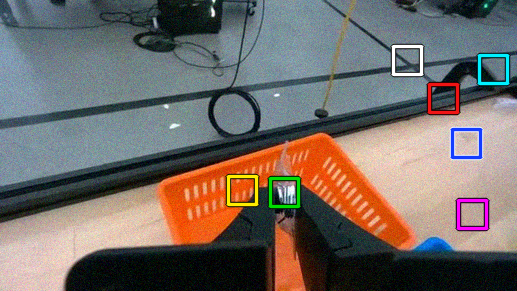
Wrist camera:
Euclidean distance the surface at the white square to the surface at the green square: 2840 millimeters
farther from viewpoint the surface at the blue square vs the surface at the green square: the surface at the blue square
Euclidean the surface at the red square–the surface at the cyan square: 3068 millimeters
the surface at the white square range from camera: 2439 millimeters
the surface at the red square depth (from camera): 398 millimeters
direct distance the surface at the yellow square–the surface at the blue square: 334 millimeters
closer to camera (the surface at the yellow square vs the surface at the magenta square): the surface at the yellow square
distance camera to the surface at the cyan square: 2581 millimeters
